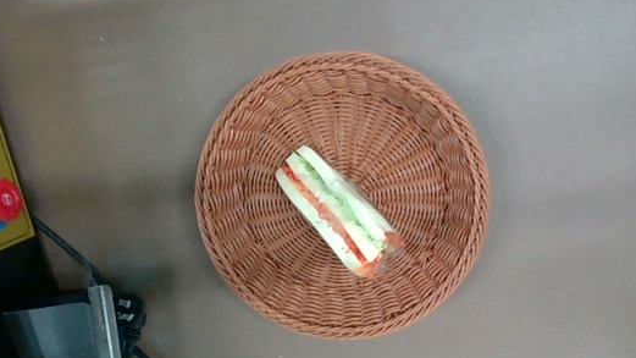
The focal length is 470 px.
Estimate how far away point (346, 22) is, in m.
0.48
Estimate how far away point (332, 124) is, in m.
0.49
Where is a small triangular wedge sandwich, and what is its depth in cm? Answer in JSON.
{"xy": [339, 213], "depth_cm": 43.4}
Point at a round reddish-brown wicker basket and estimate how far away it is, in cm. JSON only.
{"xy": [243, 125], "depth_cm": 46.7}
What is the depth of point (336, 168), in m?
0.50
